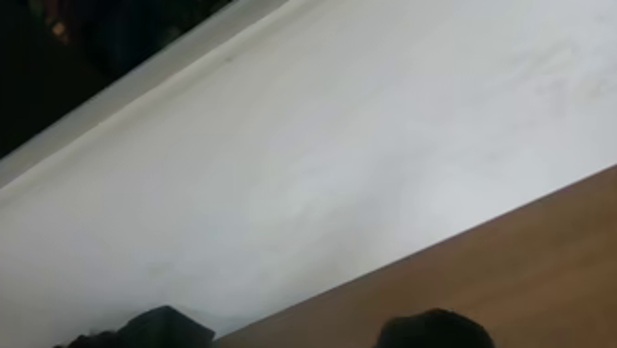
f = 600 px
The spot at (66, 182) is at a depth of 71 centimetres.
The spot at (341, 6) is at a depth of 54 centimetres.
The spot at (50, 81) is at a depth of 153 centimetres.
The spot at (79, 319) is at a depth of 91 centimetres.
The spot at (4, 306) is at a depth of 89 centimetres.
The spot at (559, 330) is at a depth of 59 centimetres.
